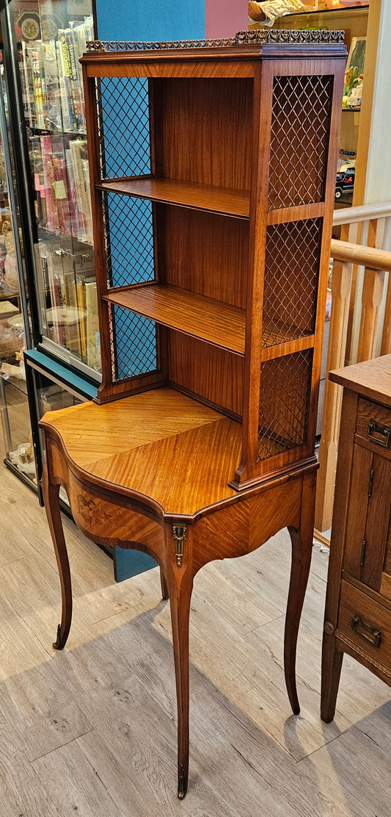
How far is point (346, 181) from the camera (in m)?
4.094
